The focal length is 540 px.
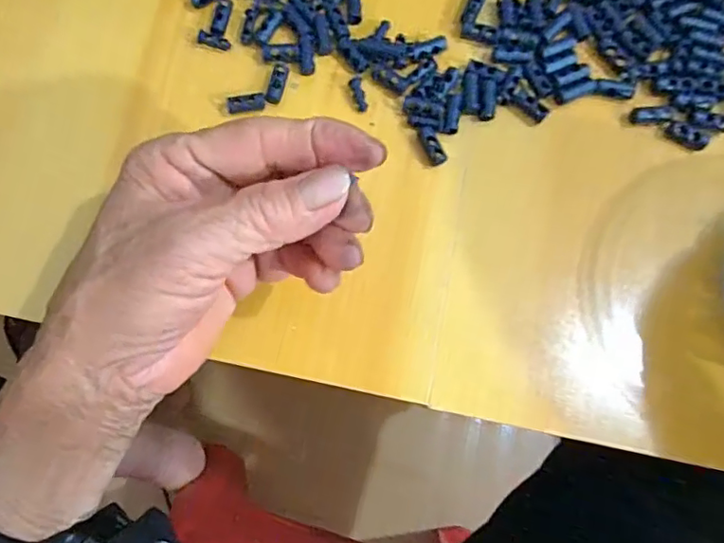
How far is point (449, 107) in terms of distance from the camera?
0.880 feet

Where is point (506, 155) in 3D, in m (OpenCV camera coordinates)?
(0.067, -0.056, 0.272)

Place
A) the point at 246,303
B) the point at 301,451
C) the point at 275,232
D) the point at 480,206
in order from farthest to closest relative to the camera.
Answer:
the point at 301,451
the point at 480,206
the point at 246,303
the point at 275,232

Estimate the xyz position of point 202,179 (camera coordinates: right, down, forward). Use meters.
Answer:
(-0.057, -0.033, 0.186)

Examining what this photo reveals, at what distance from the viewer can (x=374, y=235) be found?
0.26 metres

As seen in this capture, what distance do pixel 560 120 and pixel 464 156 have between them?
0.163ft

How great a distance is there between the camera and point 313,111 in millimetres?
267

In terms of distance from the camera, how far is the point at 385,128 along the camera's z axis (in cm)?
26.9

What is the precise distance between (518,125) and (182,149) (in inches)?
6.58

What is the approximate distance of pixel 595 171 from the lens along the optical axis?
0.28m

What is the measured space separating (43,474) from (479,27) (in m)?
0.28

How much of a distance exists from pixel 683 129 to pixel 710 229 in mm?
50

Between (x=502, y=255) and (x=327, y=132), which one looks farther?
(x=502, y=255)

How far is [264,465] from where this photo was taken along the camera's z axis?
2.256 ft

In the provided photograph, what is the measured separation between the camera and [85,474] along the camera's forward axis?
0.626 ft

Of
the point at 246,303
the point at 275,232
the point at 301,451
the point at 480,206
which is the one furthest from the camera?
the point at 301,451

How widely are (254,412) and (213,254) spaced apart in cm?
57.1

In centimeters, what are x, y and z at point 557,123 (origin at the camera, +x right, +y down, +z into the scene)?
(9.2, -7.1, 27.7)

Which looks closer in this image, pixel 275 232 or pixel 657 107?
pixel 275 232

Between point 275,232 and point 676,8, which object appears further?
point 676,8

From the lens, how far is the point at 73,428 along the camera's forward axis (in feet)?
0.58

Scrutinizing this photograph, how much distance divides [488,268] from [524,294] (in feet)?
0.06

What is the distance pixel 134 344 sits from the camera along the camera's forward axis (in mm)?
167
